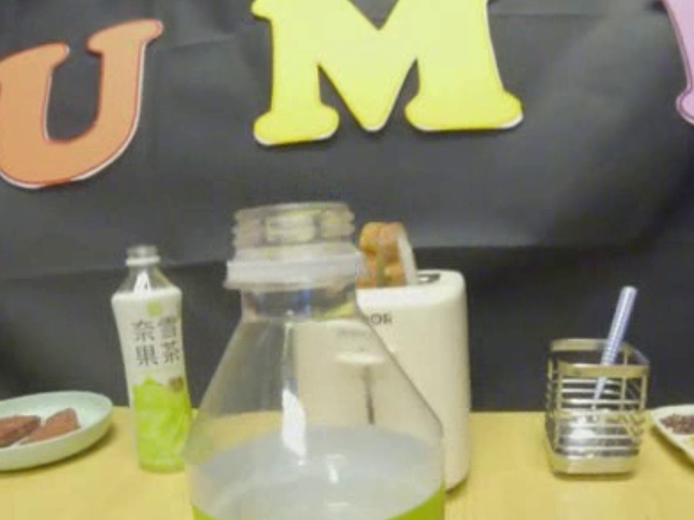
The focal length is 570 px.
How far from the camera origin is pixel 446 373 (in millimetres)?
389

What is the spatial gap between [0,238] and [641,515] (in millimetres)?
917

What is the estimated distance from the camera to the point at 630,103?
0.619 meters

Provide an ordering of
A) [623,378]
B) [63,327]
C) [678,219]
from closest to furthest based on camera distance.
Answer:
[623,378] < [678,219] < [63,327]

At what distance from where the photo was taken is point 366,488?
0.114 m

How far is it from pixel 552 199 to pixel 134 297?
470 millimetres

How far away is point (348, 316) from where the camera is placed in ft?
0.450

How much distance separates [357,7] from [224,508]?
2.442ft

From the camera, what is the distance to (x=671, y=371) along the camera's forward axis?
61.0 centimetres

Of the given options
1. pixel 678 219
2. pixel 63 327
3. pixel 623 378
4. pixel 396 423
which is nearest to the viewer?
pixel 396 423

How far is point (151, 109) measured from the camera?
2.455 ft

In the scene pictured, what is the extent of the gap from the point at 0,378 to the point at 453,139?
784 millimetres

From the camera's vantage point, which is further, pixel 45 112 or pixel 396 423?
pixel 45 112

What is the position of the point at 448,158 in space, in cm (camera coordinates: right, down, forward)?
(11.8, -14.2, 66.9)

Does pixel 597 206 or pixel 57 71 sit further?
pixel 57 71

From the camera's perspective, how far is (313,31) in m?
0.709

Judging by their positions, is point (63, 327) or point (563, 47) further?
point (63, 327)

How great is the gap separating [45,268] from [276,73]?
1.491 feet

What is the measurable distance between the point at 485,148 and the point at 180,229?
0.399 m

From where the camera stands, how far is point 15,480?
441 mm

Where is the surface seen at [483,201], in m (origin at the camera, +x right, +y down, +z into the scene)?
(0.158, -0.083, 0.658)

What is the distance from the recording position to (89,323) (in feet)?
2.463

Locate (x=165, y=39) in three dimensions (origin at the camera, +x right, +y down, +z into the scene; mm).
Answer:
(-256, -385, 753)
